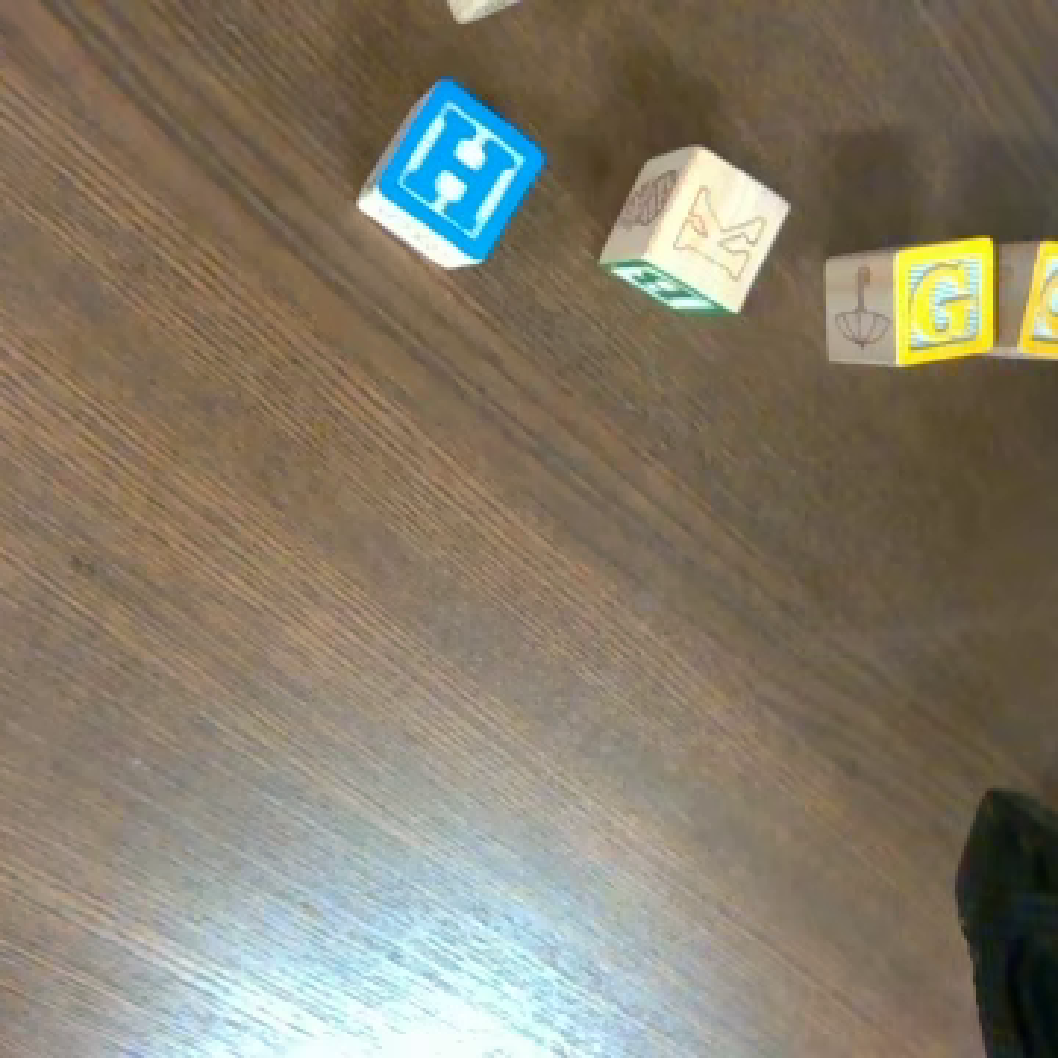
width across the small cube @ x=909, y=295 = 3.0 cm
